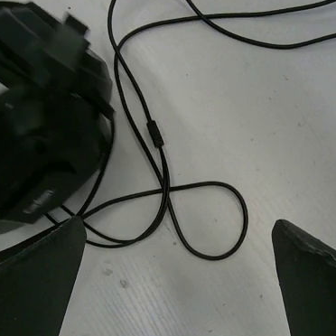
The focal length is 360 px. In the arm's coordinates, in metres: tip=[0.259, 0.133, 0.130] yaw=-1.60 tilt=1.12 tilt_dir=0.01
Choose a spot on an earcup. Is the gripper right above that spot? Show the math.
Earcup: pixel (22, 147)
Where the gripper would land: (197, 247)
Gap right in the image ≈ -0.089 m
Gap up in the image ≈ 0.046 m
Image right, in the arm's axes = (cos(yaw), sin(yaw)) = (cos(-1.60), sin(-1.60)) = (-0.029, -1.000)
Image up, in the arm's axes = (-sin(yaw), cos(yaw)) = (1.000, -0.029)
Move = gap right · image right + gap up · image up = -0.089 · (-0.029, -1.000) + 0.046 · (1.000, -0.029) = (0.049, 0.088) m
Target = tip + move = (0.259, 0.133) + (0.049, 0.088) = (0.308, 0.221) m
Length of the move = √(0.049² + 0.088²) = 0.101 m
Lined up (within 0.02 m)? 0.101 ≥ 0.02, so no
